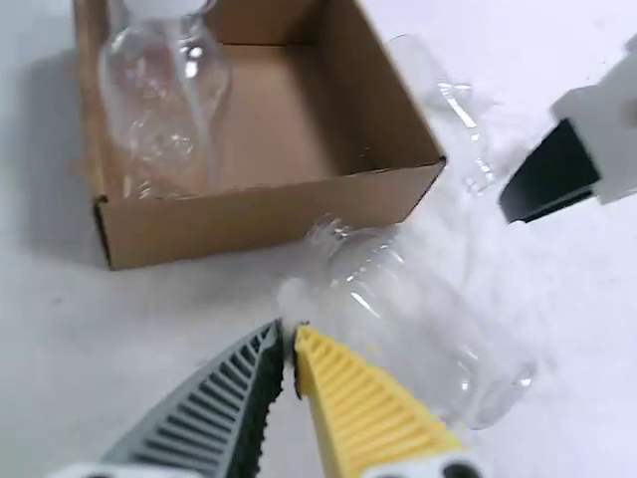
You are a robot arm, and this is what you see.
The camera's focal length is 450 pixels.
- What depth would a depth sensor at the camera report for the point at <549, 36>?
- roughly 41.6 centimeters
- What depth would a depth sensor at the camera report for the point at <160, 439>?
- roughly 8.3 centimeters
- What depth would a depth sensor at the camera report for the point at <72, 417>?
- roughly 18.7 centimeters
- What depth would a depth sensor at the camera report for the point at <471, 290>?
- roughly 26.9 centimeters
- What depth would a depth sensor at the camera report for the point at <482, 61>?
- roughly 38.3 centimeters
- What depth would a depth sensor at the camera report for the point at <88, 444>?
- roughly 18.4 centimeters
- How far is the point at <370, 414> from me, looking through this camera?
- roughly 9.6 centimeters
